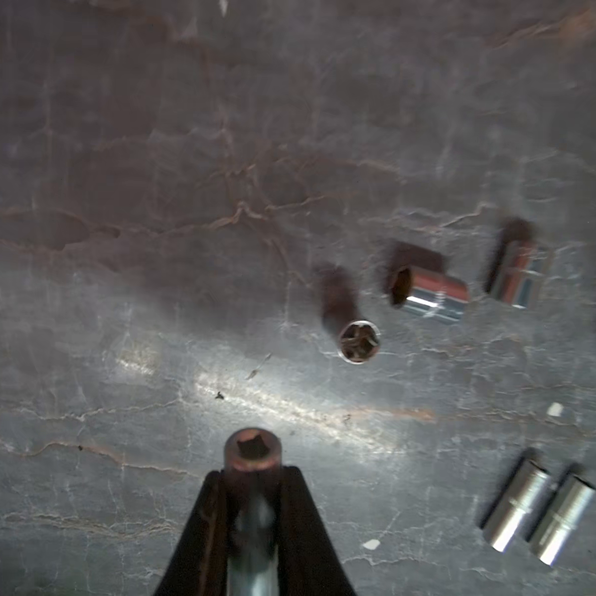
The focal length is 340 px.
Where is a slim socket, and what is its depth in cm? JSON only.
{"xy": [516, 501], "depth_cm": 17.1}
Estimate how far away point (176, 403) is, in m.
0.164
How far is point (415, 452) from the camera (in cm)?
17.3
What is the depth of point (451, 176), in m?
0.146
